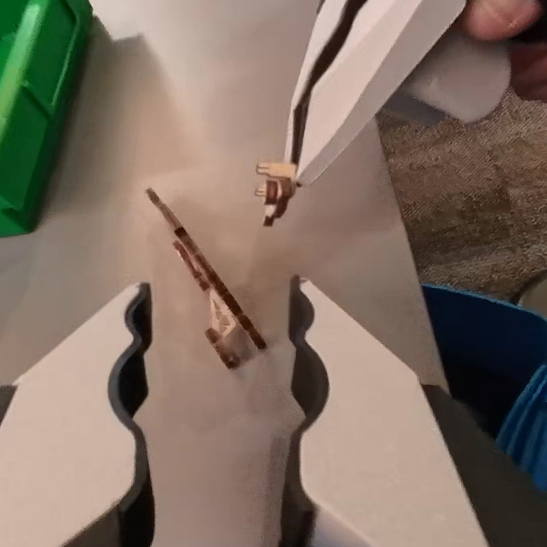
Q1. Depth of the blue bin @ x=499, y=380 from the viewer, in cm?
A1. around 66.1 centimetres

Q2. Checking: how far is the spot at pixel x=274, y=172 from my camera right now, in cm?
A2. around 16.1 centimetres

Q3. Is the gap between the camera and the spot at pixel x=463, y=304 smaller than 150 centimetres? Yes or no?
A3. yes

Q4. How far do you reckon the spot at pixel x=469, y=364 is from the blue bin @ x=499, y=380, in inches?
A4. around 1.8 inches

